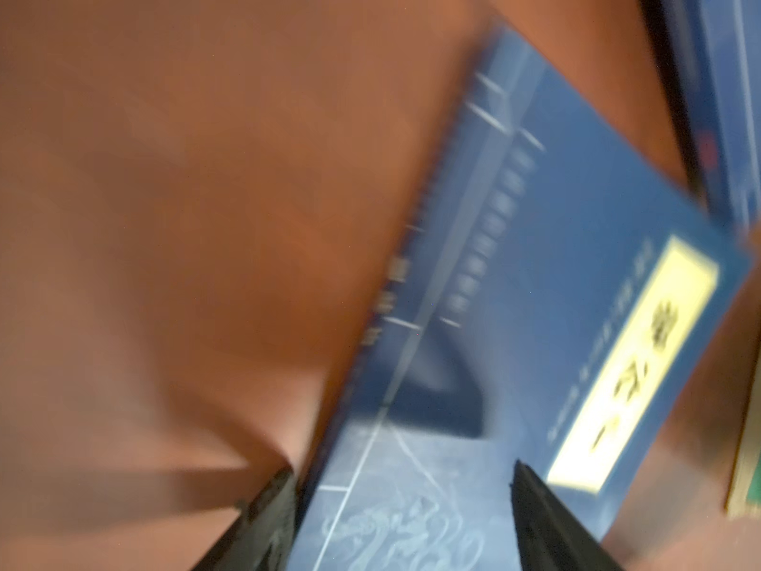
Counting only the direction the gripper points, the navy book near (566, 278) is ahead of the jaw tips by 1.2 inches.
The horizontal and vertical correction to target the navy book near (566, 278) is 2.0 inches right and 1.8 inches up.
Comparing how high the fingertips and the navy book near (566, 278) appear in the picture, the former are lower.
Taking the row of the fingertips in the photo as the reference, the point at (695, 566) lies below it.
